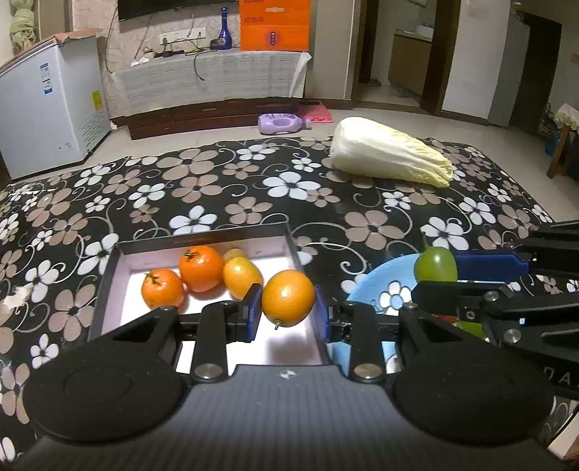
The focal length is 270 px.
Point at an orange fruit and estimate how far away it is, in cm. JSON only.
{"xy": [288, 297], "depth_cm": 14.0}
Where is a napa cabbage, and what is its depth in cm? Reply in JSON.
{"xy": [389, 154], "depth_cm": 35.7}
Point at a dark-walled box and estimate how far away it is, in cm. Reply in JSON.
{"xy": [203, 241], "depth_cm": 24.5}
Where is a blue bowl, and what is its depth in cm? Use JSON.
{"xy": [380, 281], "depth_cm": 22.7}
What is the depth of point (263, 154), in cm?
44.5
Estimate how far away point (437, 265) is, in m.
0.13
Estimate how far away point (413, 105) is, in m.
2.42
